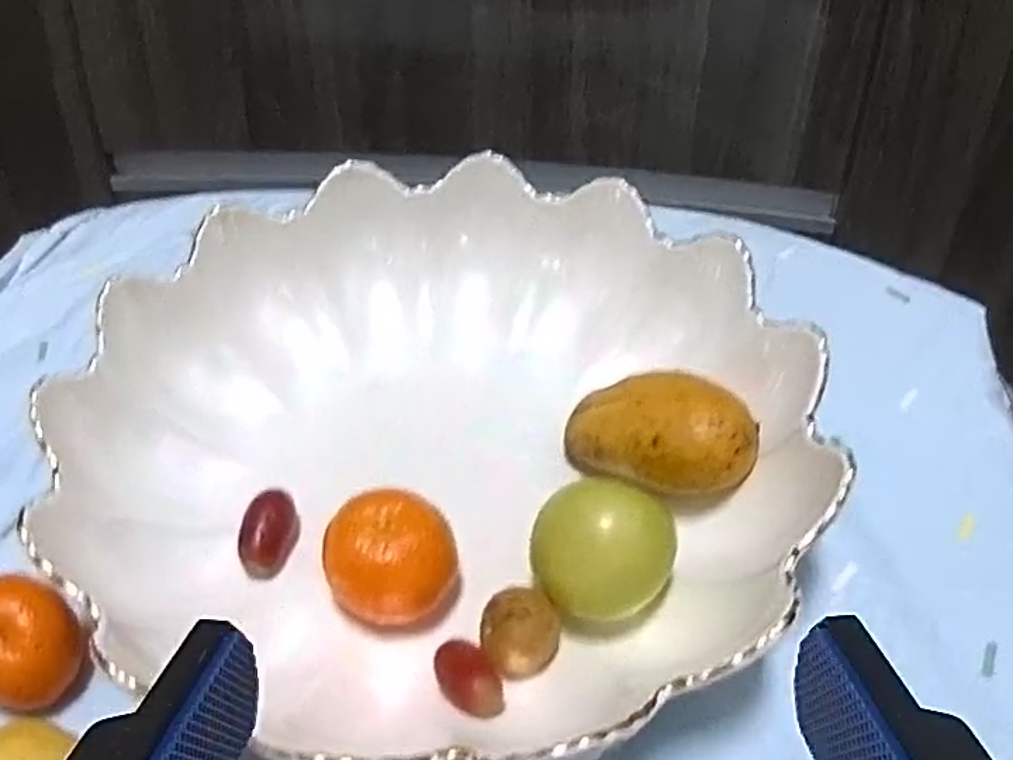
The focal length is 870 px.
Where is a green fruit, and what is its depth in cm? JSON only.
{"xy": [601, 546], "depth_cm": 26.8}
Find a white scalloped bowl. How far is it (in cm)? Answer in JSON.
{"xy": [374, 337], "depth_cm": 38.8}
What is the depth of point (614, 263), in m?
0.38
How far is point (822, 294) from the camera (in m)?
0.43
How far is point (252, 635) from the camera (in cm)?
28.2
